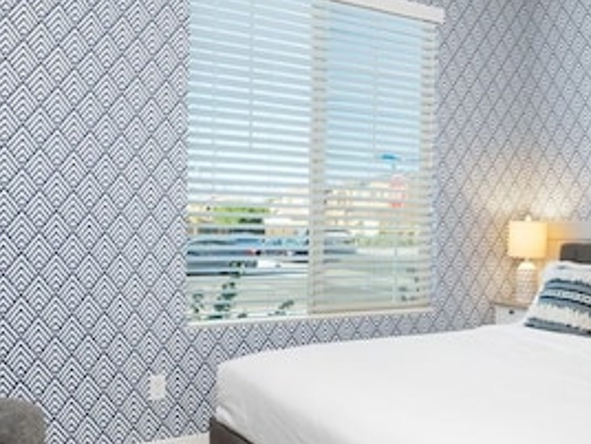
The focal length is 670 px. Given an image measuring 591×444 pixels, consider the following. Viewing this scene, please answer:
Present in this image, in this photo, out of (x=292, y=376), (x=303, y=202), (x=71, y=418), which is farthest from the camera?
(x=303, y=202)

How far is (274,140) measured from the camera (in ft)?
12.1

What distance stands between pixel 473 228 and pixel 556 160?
2.32 feet

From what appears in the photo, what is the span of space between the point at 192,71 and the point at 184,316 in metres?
1.23

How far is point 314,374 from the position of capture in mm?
2384

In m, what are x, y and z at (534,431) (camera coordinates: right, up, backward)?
(0.61, -0.53, -1.66)

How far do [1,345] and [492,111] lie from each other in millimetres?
3097

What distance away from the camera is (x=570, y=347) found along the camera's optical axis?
276 cm

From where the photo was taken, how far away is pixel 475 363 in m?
2.48

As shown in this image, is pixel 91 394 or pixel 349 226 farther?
pixel 349 226

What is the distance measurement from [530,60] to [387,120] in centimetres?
119

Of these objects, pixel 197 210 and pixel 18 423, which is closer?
pixel 18 423

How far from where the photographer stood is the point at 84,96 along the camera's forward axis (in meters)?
3.20

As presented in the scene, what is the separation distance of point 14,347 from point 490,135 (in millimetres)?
2976

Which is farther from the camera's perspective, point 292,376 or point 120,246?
point 120,246

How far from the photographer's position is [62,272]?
3165mm

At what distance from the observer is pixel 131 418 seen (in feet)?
10.8

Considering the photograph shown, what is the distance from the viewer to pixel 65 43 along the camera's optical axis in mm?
3171

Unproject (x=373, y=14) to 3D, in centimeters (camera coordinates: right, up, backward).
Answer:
(48, 123, -397)

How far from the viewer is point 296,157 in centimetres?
375

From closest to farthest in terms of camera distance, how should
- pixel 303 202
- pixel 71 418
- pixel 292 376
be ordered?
pixel 292 376, pixel 71 418, pixel 303 202

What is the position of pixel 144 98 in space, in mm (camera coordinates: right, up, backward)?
(-706, 593, -3322)

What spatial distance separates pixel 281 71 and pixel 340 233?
967mm
